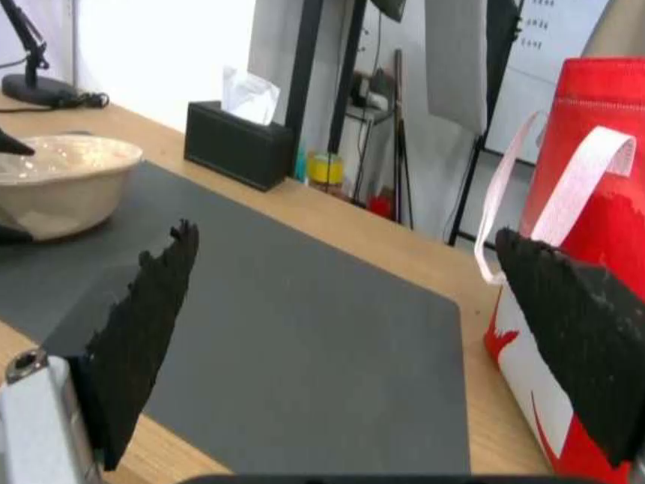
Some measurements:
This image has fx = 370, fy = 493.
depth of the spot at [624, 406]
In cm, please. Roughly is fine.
8 cm
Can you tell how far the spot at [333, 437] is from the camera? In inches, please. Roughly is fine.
13 in
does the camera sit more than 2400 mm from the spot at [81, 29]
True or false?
false
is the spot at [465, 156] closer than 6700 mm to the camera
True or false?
true
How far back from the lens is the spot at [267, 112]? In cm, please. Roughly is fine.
80 cm
